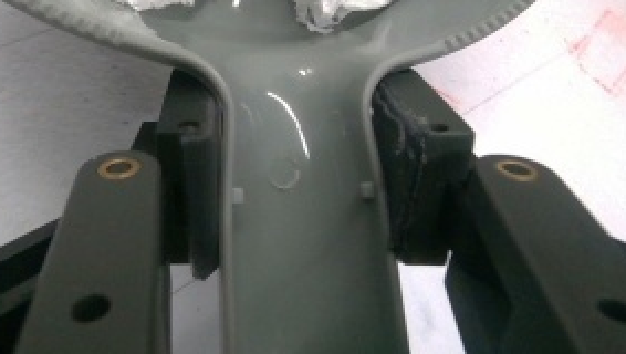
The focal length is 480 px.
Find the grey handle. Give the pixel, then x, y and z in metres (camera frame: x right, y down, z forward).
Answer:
(304, 242), at (-0.002, 0.012, 0.091)

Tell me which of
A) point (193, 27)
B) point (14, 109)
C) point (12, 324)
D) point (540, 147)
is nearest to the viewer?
point (12, 324)

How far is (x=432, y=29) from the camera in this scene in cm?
11.0

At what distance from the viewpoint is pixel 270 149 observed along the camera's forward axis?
0.10 metres

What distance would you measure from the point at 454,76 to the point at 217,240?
0.14 meters

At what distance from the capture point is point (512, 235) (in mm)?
68

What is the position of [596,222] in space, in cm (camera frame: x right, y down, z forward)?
(3.9, 0.6, 7.2)

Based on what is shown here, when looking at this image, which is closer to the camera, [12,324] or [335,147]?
[12,324]

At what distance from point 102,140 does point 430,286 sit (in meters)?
0.11

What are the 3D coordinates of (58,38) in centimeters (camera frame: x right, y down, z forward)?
(-8.2, -4.4, 14.3)

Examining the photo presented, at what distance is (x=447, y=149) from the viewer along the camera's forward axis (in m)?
0.08

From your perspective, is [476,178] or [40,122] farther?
[40,122]

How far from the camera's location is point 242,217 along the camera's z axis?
9.1 cm

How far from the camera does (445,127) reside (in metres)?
0.08

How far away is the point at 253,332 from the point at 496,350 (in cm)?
3.8

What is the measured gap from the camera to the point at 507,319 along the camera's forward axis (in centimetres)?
7.1

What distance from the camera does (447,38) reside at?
4.15 inches
